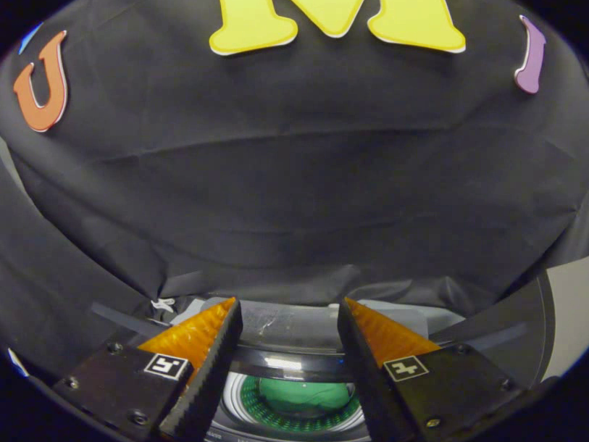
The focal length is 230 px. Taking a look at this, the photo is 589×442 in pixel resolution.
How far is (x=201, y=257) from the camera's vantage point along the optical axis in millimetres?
742

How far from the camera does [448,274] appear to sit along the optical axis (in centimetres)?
83.4

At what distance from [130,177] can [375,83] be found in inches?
21.33

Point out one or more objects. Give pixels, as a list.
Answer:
- washing machine (293, 432)

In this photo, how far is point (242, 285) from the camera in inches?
36.22

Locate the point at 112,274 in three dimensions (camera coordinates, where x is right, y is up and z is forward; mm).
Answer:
(-768, -266, 735)

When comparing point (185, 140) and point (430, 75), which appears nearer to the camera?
point (430, 75)

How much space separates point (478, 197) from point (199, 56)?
2.268ft

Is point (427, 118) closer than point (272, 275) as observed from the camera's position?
Yes

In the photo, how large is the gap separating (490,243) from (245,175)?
88.0 cm

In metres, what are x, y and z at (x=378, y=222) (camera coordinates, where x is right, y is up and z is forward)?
(0.209, -0.004, 0.555)

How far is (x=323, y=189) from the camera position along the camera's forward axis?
18.16 inches

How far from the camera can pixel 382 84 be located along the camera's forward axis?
0.267 meters

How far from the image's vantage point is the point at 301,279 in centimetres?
83.7

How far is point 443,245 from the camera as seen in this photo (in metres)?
0.654

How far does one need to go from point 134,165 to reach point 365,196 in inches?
20.05

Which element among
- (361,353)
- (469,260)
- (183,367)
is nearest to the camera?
(183,367)

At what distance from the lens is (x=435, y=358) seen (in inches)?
2.63
